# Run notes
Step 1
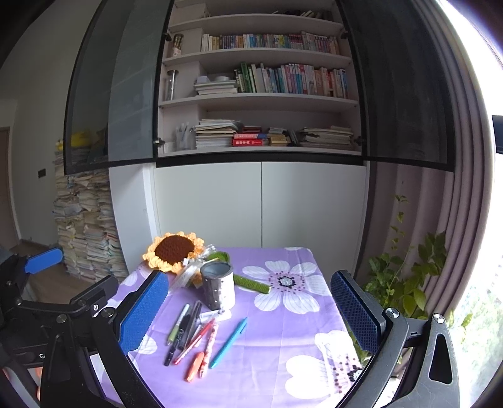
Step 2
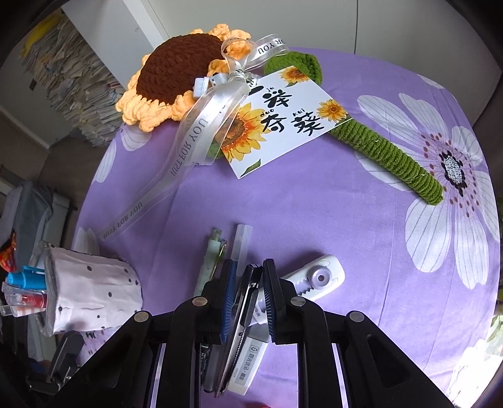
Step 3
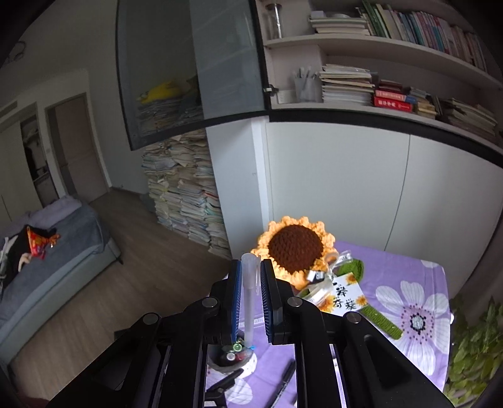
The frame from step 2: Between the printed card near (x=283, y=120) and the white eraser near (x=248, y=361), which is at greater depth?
The printed card.
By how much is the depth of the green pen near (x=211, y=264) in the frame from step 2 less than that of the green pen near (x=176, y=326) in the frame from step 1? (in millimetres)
187 millimeters.
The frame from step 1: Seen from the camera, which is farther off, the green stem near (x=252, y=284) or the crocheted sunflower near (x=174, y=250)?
The crocheted sunflower.
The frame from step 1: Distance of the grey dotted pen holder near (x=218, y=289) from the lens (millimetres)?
Roughly 376 millimeters.
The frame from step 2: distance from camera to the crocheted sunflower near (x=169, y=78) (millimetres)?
Roughly 163 millimeters.
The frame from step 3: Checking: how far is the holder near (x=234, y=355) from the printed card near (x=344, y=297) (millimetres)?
Roughly 253 millimeters.
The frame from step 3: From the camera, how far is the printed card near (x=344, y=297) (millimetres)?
Roughly 334 millimeters.
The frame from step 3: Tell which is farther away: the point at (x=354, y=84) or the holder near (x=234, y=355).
The point at (x=354, y=84).
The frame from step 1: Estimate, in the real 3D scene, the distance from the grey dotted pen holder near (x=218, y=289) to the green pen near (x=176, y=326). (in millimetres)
Roughly 123 millimeters.
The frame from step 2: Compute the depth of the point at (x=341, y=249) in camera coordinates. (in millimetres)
Roughly 131 millimeters.
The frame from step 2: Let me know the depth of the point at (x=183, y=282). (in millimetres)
Roughly 147 millimeters.
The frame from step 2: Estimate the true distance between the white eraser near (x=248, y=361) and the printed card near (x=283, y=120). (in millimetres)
Roughly 187 millimeters.
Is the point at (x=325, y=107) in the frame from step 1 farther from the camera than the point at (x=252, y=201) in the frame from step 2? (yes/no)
Yes.
